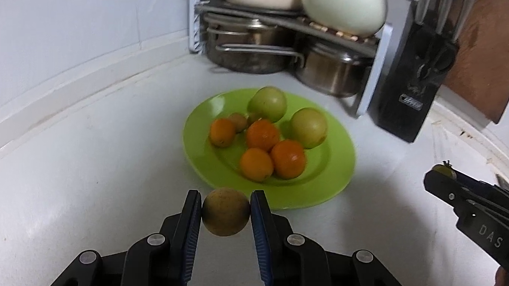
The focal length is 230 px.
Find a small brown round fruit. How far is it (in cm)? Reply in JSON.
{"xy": [227, 211], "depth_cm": 11.4}
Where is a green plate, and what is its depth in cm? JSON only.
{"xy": [331, 162], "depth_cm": 25.8}
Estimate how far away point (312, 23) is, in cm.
33.3
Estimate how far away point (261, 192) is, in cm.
11.6
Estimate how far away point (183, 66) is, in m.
0.479
